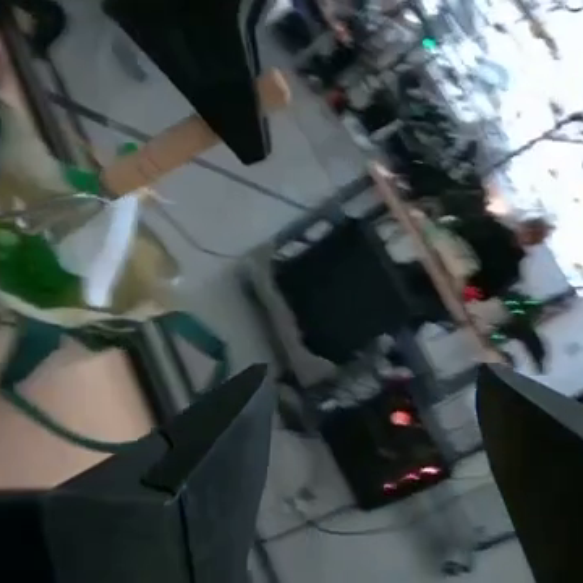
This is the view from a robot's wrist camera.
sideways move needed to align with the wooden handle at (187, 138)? 0.07 meters to the left
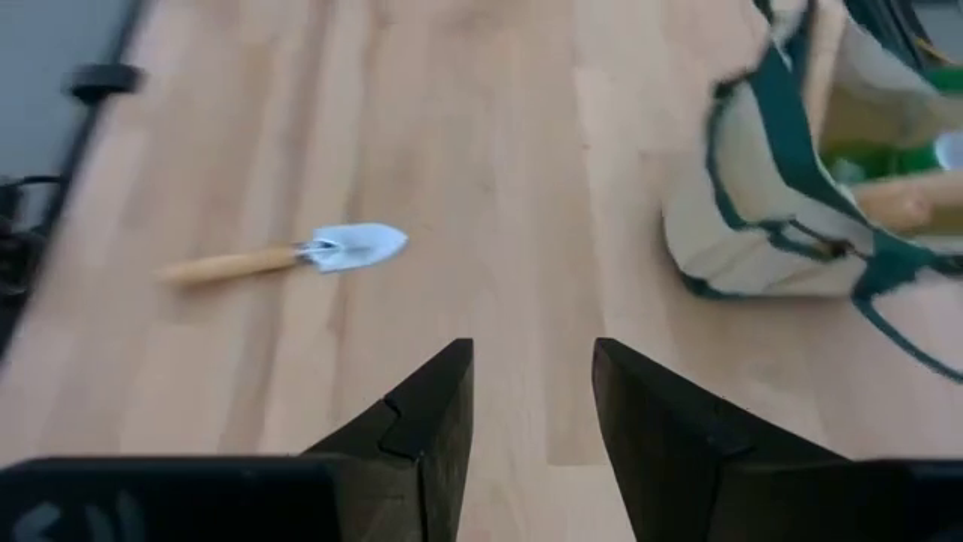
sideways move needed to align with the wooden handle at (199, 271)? 0.22 meters to the left
